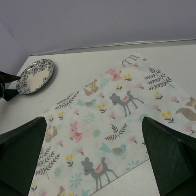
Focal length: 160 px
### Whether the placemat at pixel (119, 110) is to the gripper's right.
Yes

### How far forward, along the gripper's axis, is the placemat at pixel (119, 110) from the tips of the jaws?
Roughly 21.6 cm

